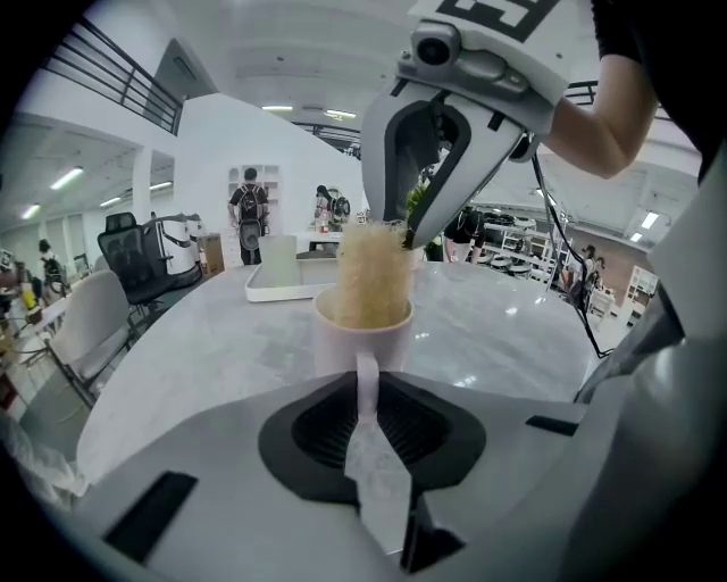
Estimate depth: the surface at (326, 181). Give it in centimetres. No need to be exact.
293

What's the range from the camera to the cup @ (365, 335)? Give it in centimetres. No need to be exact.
12

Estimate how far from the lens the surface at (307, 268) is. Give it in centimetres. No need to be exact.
50

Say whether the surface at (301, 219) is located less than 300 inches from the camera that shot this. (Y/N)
Y

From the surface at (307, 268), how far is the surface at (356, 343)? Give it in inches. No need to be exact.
17

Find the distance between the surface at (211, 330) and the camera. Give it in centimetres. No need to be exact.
21

